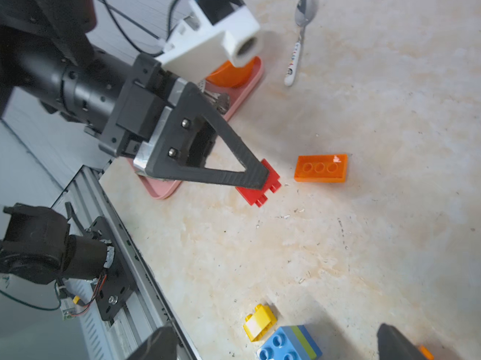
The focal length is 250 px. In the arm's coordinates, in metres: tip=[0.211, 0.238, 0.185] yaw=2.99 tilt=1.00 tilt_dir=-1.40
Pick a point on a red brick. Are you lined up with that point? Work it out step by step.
Red brick: pixel (270, 184)
Going straight down, the gripper lands at: (357, 328)
Offset right in the image ≈ -0.032 m
Offset up in the image ≈ 0.091 m
Image right, in the arm's axes = (cos(yaw), sin(yaw)) = (cos(2.99), sin(2.99)) = (-0.989, 0.151)
Image up, in the arm's axes = (-sin(yaw), cos(yaw)) = (-0.151, -0.989)
Move = offset right * image right + offset up * image up = -0.032 * (-0.989, 0.151) + 0.091 * (-0.151, -0.989) = (0.018, -0.095) m
Target = tip + move = (0.211, 0.238) + (0.018, -0.095) = (0.229, 0.143) m
Length of the move = sqrt(0.018^2 + (-0.095)^2) = 0.097 m
Lined up (within 0.02 m)? 0.097 >= 0.02, so no
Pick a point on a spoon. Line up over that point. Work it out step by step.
Spoon: pixel (300, 35)
Going straight down, the gripper lands at: (357, 328)
Offset right in the image ≈ -0.039 m
Offset up in the image ≈ 0.413 m
Image right, in the arm's axes = (cos(yaw), sin(yaw)) = (cos(2.99), sin(2.99)) = (-0.989, 0.151)
Image up, in the arm's axes = (-sin(yaw), cos(yaw)) = (-0.151, -0.989)
Move = offset right * image right + offset up * image up = -0.039 * (-0.989, 0.151) + 0.413 * (-0.151, -0.989) = (-0.024, -0.414) m
Target = tip + move = (0.211, 0.238) + (-0.024, -0.414) = (0.187, -0.176) m
Length of the move = sqrt((-0.024)^2 + (-0.414)^2) = 0.415 m
Lined up already (within 0.02 m)? 0.415 >= 0.02, so no
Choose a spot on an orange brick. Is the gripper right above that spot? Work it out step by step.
Orange brick: pixel (321, 168)
Going straight down, the gripper lands at: (357, 328)
Offset right in the image ≈ -0.020 m
Offset up in the image ≈ 0.163 m
Image right, in the arm's axes = (cos(yaw), sin(yaw)) = (cos(2.99), sin(2.99)) = (-0.989, 0.151)
Image up, in the arm's axes = (-sin(yaw), cos(yaw)) = (-0.151, -0.989)
Move = offset right * image right + offset up * image up = -0.020 * (-0.989, 0.151) + 0.163 * (-0.151, -0.989) = (-0.005, -0.164) m
Target = tip + move = (0.211, 0.238) + (-0.005, -0.164) = (0.206, 0.074) m
Length of the move = sqrt((-0.005)^2 + (-0.164)^2) = 0.164 m
Lined up (within 0.02 m)? 0.164 >= 0.02, so no
